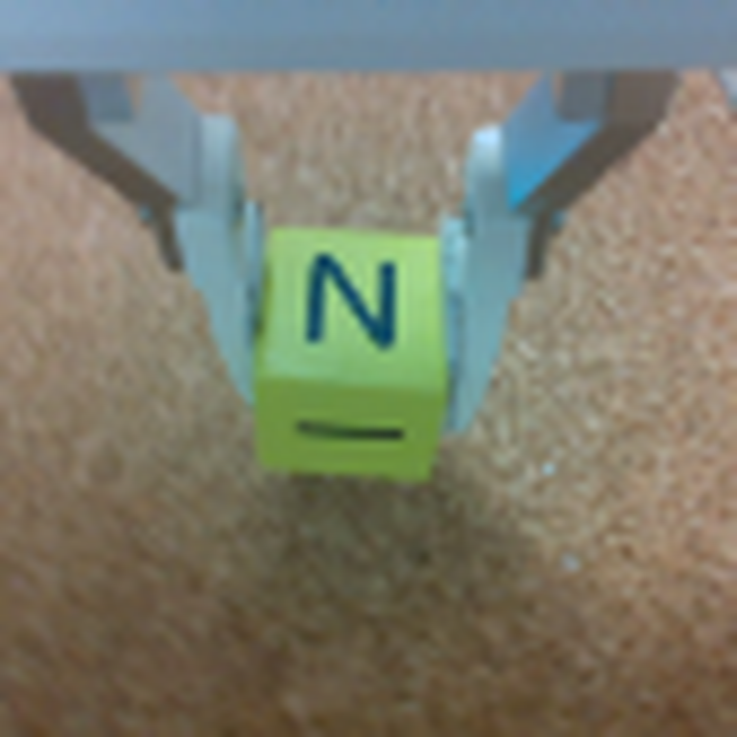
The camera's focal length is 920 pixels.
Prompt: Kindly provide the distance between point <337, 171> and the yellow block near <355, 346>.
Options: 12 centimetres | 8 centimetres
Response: 12 centimetres

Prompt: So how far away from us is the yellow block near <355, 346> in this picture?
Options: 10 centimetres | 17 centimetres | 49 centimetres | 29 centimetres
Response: 17 centimetres

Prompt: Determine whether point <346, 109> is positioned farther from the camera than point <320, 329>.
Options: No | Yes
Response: Yes

